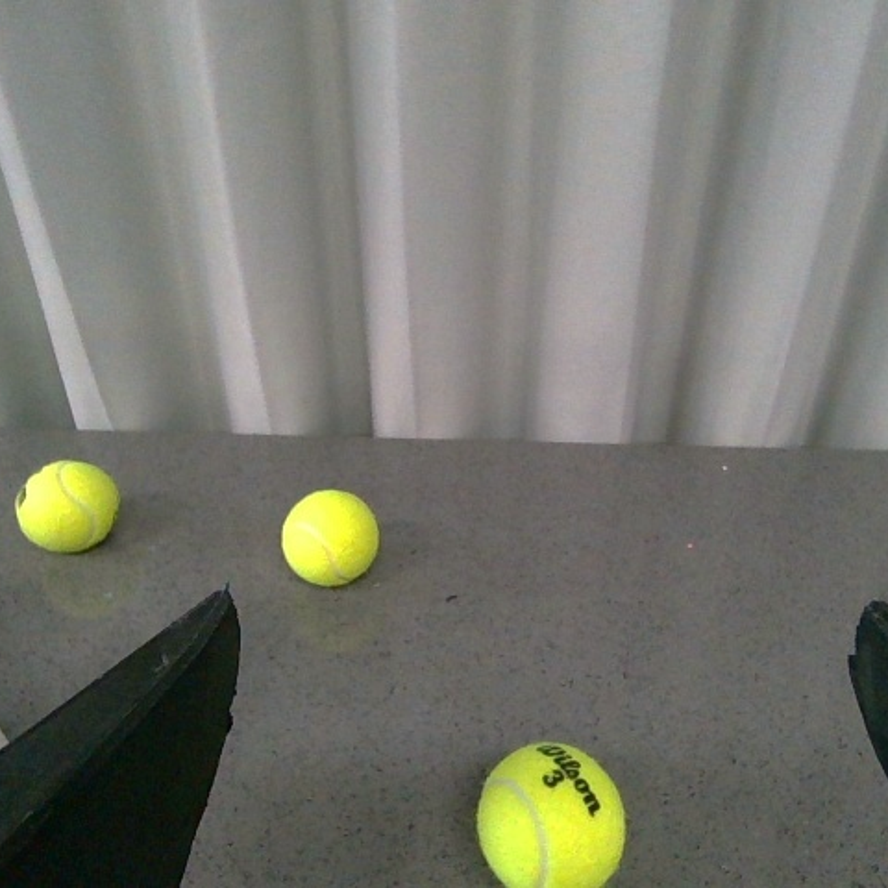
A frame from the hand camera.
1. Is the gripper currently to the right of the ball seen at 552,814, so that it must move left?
Nope
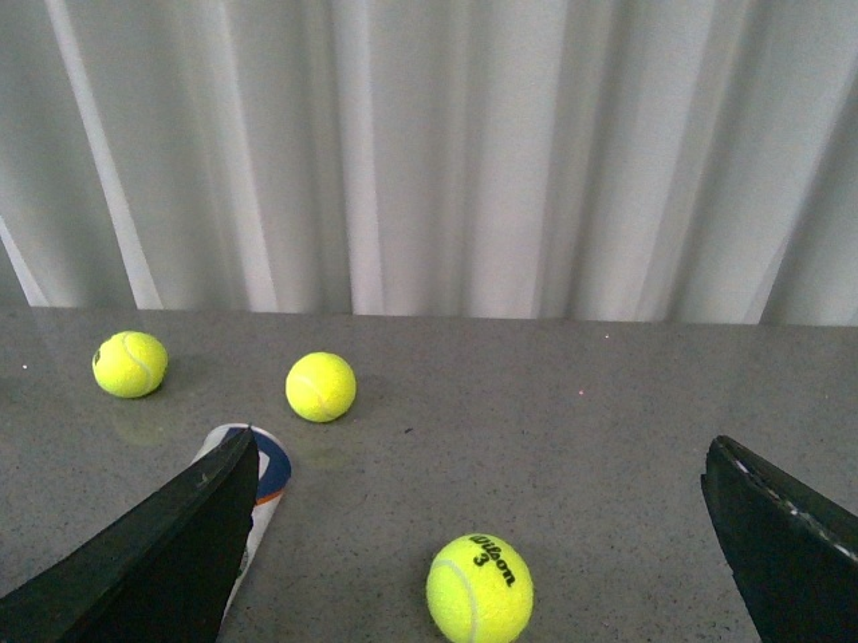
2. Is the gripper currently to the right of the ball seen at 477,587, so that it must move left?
Nope
